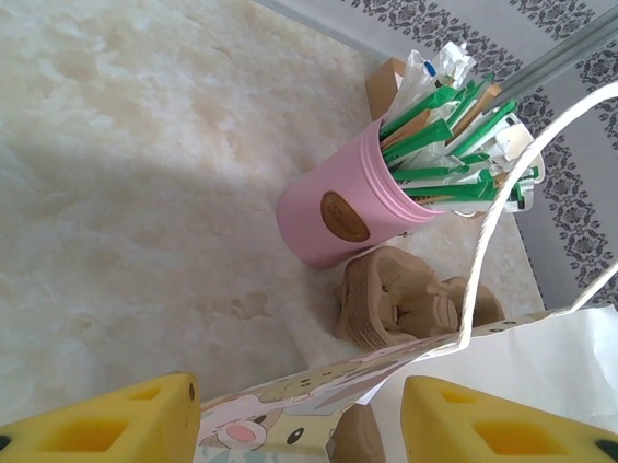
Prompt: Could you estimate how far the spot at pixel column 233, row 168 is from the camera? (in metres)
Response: Roughly 0.460 metres.

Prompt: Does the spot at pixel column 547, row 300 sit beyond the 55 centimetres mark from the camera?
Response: yes

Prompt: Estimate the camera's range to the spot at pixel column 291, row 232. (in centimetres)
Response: 45.2 centimetres or so.

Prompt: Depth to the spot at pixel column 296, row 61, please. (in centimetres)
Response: The depth is 59.6 centimetres.

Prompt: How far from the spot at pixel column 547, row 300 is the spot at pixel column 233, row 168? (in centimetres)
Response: Roughly 67.5 centimetres.

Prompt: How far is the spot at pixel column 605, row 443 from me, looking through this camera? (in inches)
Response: The spot at pixel column 605, row 443 sits about 2.5 inches away.

